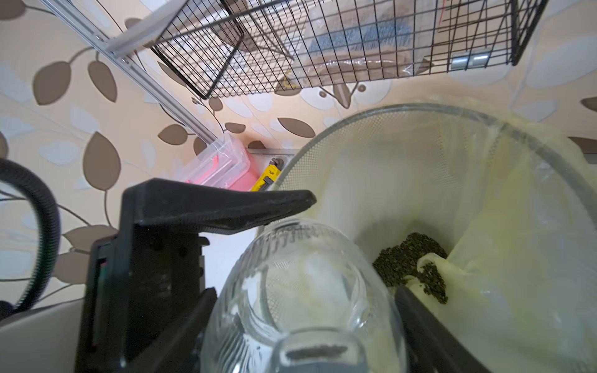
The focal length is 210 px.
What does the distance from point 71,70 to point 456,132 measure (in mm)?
854

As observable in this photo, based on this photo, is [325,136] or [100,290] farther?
[325,136]

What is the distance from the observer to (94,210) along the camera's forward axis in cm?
60.7

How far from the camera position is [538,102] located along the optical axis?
1.088 feet

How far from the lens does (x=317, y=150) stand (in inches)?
10.62

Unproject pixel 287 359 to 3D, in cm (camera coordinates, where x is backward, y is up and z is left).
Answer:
(-6.8, -5.4, 0.5)

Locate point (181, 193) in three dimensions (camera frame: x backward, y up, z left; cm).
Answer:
(-11.1, -0.5, 6.5)

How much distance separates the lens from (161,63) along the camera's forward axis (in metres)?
0.584

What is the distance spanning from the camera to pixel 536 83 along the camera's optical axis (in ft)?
1.025

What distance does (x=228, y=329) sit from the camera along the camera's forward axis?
7.3 cm

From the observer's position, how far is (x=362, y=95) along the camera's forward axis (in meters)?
0.439

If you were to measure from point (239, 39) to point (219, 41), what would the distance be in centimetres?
4.4

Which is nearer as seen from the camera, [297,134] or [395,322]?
[395,322]

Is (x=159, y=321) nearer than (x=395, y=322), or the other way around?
(x=395, y=322)

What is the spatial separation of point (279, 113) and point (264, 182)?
0.666ft

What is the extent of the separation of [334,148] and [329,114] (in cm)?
27.2

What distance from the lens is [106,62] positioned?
594mm
